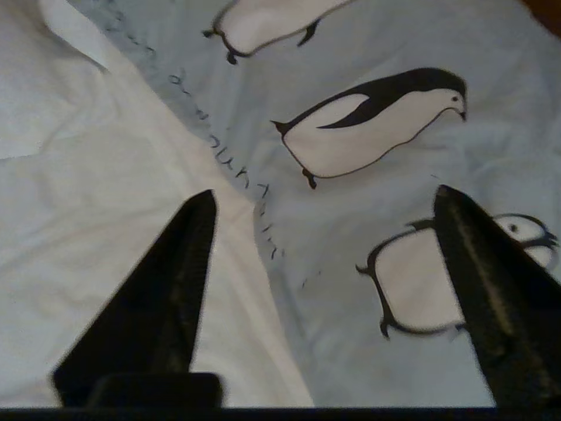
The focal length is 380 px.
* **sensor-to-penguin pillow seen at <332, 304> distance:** 256 millimetres
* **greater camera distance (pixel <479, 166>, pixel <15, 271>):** pixel <15, 271>
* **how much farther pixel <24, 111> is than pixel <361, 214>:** 206 millimetres
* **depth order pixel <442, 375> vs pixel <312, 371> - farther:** pixel <312, 371>
